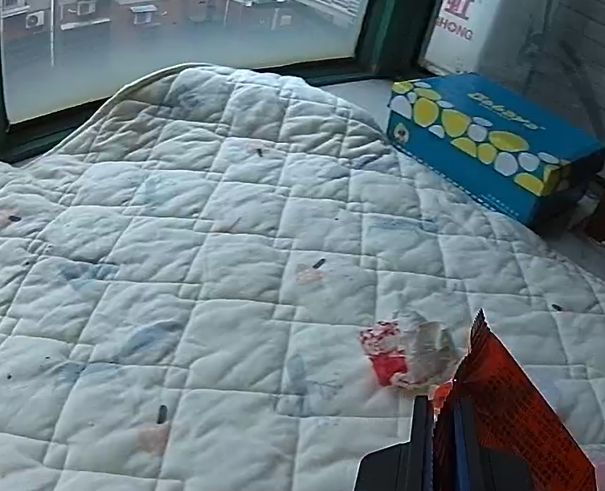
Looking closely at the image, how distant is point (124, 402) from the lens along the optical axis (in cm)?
29.3

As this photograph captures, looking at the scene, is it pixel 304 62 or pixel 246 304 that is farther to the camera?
pixel 304 62

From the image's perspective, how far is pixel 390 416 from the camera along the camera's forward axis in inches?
11.81

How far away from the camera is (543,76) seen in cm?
99.9

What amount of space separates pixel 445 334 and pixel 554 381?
12.2cm

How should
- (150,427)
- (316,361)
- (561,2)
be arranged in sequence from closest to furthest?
(150,427)
(316,361)
(561,2)

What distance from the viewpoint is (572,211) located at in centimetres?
53.8

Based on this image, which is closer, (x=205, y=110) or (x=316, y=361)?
(x=316, y=361)

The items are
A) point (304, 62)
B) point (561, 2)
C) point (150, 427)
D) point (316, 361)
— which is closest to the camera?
point (150, 427)

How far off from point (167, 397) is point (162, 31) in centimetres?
47.9

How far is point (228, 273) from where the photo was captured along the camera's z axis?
1.275ft

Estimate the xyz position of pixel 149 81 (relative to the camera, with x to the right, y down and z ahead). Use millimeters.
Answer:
(-190, -191, 546)

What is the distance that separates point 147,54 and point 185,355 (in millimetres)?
436

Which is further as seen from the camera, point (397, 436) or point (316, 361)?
point (316, 361)

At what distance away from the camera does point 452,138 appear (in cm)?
50.8

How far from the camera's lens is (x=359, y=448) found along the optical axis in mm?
282

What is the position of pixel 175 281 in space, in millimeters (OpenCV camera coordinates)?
(-101, 26, 380)

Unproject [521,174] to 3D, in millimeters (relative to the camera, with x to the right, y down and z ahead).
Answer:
(213, -74, 452)

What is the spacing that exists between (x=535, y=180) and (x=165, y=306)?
0.355 m

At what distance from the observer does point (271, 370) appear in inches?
12.72

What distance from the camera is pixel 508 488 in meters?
0.073

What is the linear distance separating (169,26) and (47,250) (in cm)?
35.0

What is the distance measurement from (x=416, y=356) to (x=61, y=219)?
33.6 cm
